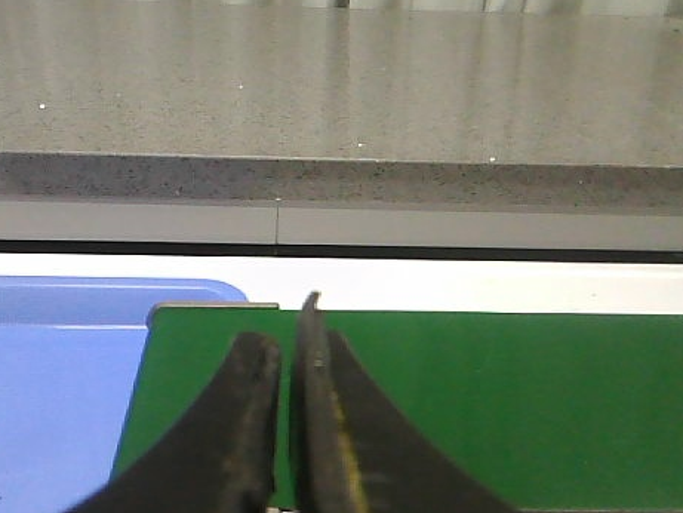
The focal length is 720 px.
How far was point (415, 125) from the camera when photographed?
26.66 inches

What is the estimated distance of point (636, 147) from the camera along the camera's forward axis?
64.8cm

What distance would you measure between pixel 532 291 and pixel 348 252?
0.514 feet

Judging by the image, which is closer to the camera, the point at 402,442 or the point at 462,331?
the point at 402,442

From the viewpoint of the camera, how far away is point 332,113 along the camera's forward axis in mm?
695

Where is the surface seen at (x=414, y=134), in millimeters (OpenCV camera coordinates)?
(66, -111, 657)

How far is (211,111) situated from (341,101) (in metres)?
0.14

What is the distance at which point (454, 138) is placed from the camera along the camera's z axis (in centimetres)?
65.0

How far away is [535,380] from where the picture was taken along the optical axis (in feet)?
1.32

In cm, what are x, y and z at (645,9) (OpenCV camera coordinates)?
(47.9, -39.1, 117.1)

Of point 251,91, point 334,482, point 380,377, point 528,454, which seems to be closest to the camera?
point 334,482

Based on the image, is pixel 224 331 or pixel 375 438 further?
pixel 224 331

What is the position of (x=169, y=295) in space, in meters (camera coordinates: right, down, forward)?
(-0.125, 0.029, 0.525)

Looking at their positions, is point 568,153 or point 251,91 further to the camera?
point 251,91

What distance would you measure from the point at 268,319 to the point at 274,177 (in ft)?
0.64

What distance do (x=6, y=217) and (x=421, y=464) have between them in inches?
23.82

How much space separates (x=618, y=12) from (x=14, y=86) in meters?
0.93

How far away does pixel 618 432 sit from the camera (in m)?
0.37

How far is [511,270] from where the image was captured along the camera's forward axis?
2.104 feet

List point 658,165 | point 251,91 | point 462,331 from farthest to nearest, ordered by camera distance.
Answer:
point 251,91
point 658,165
point 462,331

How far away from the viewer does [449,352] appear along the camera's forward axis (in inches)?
16.54

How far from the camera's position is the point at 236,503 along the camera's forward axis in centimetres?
7.1

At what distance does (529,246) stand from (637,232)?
91mm
